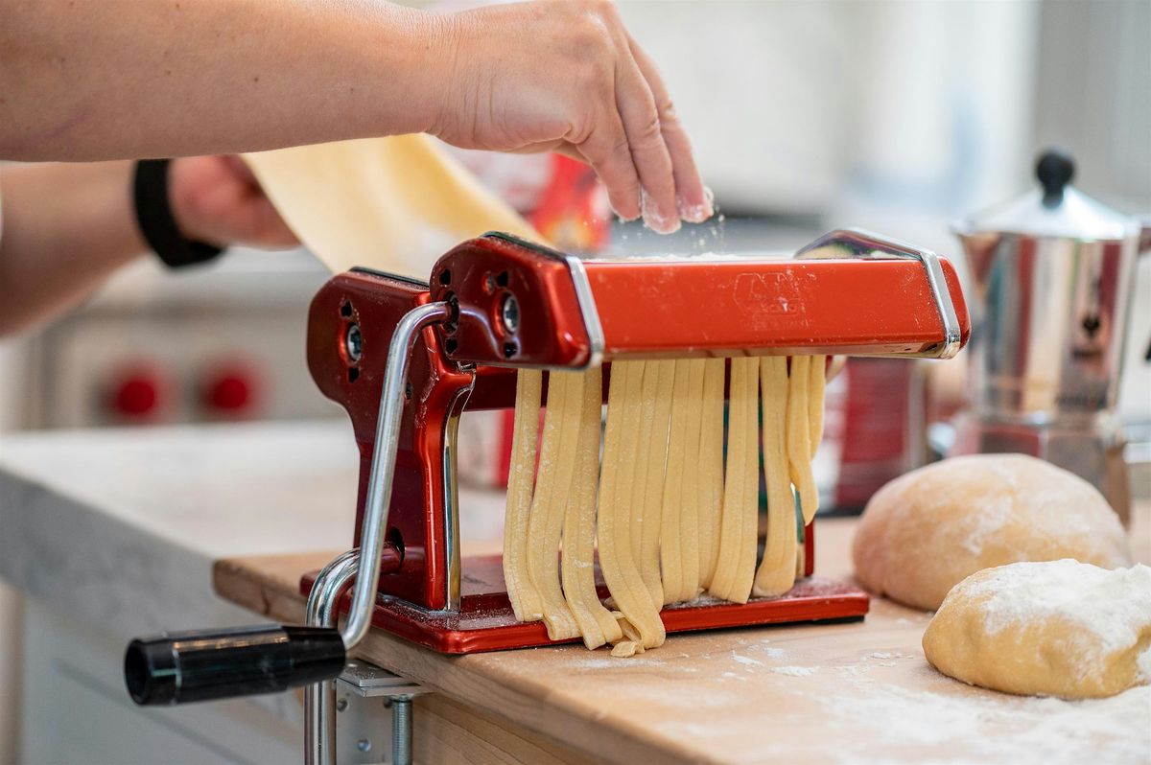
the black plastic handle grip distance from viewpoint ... 734 millimetres
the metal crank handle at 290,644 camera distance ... 746 millimetres
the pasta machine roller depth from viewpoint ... 824 millimetres
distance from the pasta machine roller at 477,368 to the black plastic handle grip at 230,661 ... 157 millimetres
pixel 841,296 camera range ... 797 millimetres
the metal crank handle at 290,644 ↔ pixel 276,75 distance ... 213 millimetres
